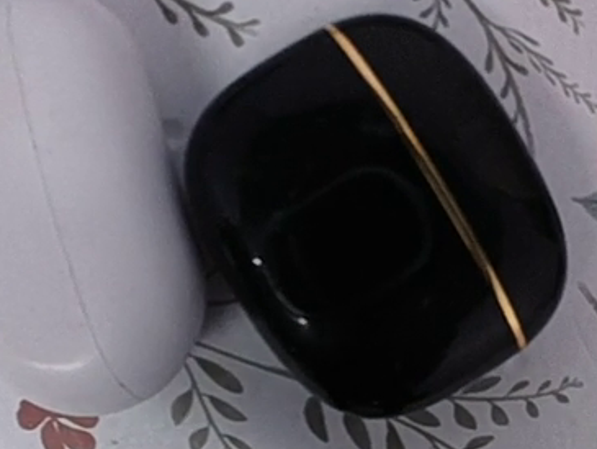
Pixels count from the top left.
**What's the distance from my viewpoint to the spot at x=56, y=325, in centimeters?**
6.9 cm.

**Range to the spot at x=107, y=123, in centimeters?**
7.1 cm.

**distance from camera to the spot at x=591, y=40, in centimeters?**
8.6 cm.

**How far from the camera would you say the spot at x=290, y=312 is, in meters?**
0.069 m.

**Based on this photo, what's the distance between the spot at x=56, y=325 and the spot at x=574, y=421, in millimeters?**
88 mm.

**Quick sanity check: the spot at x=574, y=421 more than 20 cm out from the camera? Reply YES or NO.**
NO.

